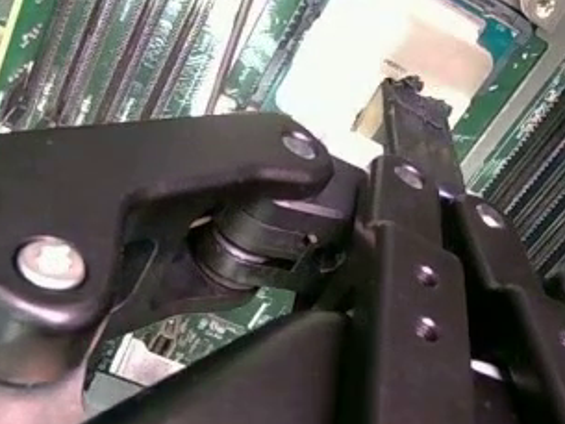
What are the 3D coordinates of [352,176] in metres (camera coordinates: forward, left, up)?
(0.128, -0.012, 0.006)

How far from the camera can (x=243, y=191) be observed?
0.107 meters

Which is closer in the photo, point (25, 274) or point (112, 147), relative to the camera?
point (25, 274)

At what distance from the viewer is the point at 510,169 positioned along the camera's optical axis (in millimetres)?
193

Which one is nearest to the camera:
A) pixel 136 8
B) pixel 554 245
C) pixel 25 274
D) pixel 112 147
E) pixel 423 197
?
pixel 25 274

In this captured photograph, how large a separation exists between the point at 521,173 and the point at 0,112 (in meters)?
0.131

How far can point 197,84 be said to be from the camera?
0.188 meters

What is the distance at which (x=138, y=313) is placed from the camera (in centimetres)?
10.4

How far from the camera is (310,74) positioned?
177 millimetres

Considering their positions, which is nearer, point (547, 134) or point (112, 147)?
point (112, 147)

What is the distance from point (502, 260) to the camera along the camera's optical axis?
116 mm

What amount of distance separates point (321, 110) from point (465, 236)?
72 millimetres

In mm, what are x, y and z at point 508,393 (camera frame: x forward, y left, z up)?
(94, -29, -24)

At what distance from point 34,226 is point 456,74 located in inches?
4.76

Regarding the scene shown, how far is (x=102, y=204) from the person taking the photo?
0.086m

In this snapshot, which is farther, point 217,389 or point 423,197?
point 423,197

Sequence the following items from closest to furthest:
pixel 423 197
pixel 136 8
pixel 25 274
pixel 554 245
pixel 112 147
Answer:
pixel 25 274 → pixel 112 147 → pixel 423 197 → pixel 136 8 → pixel 554 245

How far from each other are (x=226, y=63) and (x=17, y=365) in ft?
0.402

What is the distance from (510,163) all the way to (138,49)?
0.332ft

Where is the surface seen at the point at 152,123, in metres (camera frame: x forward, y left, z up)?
(0.105, 0.018, 0.013)

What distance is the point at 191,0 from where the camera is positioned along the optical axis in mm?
175

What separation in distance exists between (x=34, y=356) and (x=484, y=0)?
5.21 inches

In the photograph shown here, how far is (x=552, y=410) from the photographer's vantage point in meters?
0.084
